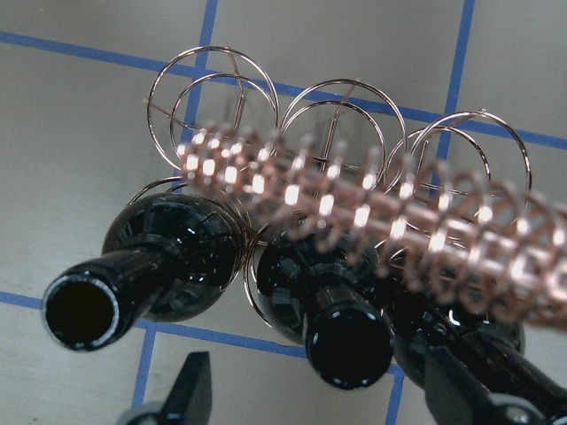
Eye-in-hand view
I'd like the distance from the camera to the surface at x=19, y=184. 379 mm
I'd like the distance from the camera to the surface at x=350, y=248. 218 mm
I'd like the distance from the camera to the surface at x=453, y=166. 381 mm
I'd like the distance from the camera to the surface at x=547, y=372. 386 mm
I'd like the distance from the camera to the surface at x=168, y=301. 206 mm
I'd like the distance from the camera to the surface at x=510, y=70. 380 mm
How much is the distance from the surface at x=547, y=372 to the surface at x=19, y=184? 527 mm
